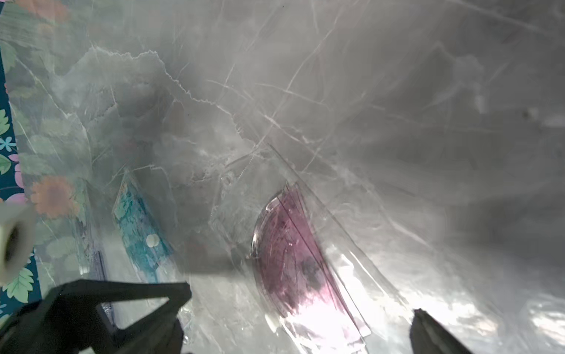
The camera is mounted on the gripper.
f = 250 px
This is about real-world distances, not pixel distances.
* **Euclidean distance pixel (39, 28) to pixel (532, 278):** 67.7 cm.
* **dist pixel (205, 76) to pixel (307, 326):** 19.8 cm.
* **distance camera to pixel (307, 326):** 17.0 cm.
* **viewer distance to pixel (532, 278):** 10.3 cm.
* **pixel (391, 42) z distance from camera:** 13.0 cm.
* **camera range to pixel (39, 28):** 44.0 cm.
